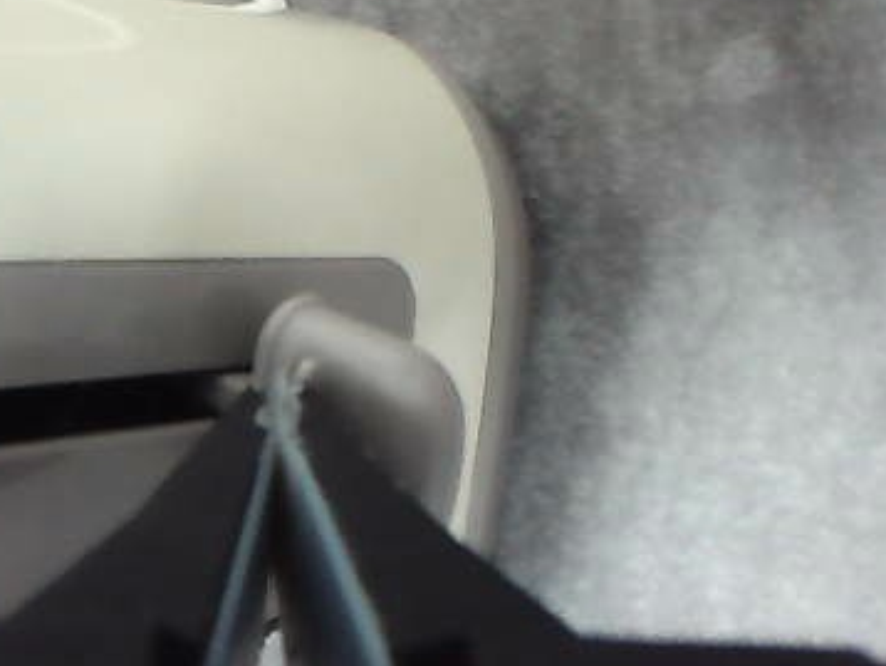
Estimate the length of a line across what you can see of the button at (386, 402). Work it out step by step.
Actual size: about 3.0 cm
Opposite edges: (271, 317), (464, 460)
Size in pixels = sqrt((464 - 271)^2 + (460 - 317)^2) = 240 px
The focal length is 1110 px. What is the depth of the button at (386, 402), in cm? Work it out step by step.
Distance from the camera = focal length * actual size / size in pixels = 1110 * 3.0 / 240 = 13.9 cm
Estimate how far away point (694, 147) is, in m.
0.173
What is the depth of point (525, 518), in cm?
19.6
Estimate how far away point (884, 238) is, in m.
0.153
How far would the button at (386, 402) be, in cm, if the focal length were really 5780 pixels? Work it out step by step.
Distance from the camera = focal length * actual size / size in pixels = 5780 * 3.0 / 240 = 72.2 cm
